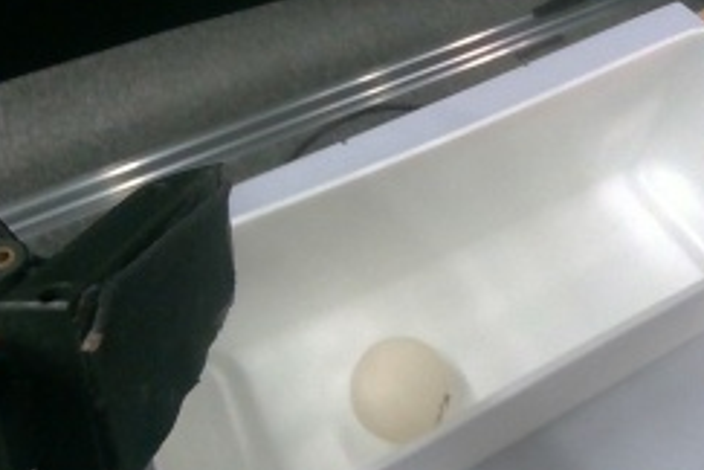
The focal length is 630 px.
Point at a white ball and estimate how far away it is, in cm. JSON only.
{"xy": [401, 384], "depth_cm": 27.6}
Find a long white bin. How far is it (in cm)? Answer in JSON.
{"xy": [531, 230], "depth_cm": 31.6}
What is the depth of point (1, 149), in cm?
119.6
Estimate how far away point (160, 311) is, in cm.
6.9
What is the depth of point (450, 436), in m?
0.180
